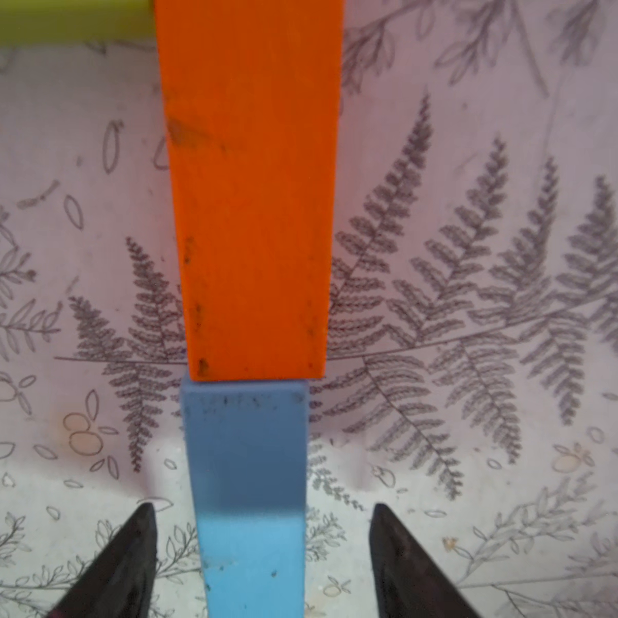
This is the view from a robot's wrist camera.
fingertip move to the orange block near (250, 187) = 0.3 centimetres to the left, 8.1 centimetres up, 0.1 centimetres back
required fingertip move to reach the blue block near (248, 470) = 0.4 centimetres to the left, 2.4 centimetres up, 0.6 centimetres back
